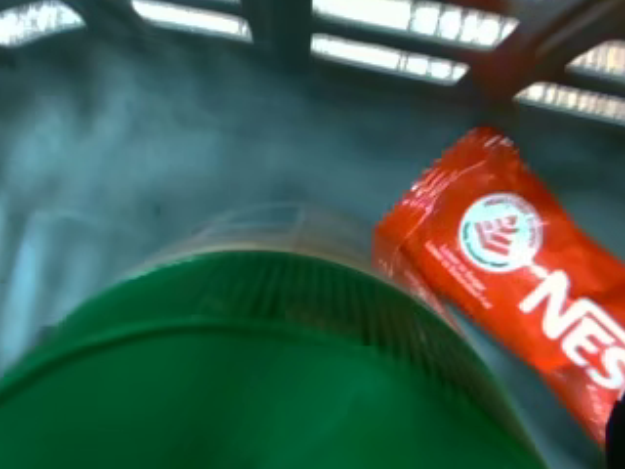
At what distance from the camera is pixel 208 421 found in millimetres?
62

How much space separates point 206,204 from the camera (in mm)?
144

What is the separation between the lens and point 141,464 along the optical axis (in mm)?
62

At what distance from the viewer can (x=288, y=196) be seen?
0.143 m

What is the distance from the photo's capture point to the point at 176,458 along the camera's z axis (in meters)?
0.062
